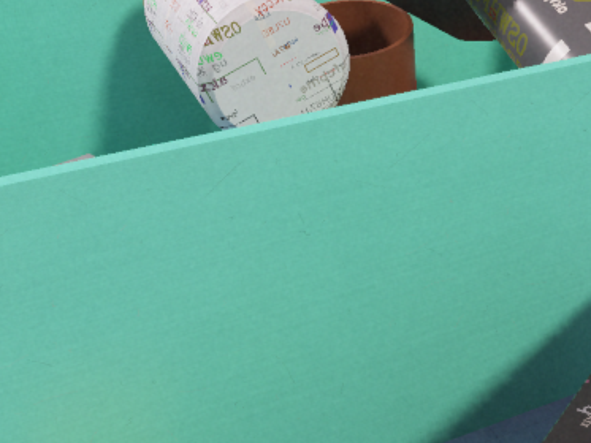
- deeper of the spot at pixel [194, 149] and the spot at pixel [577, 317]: The spot at pixel [577, 317].
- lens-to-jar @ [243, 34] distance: 16.7 in.
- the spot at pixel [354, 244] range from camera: 14.4 in.
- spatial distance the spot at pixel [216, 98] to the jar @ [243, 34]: 1.3 in.
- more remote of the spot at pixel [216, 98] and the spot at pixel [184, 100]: The spot at pixel [184, 100].
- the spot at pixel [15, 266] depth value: 12.8 in.
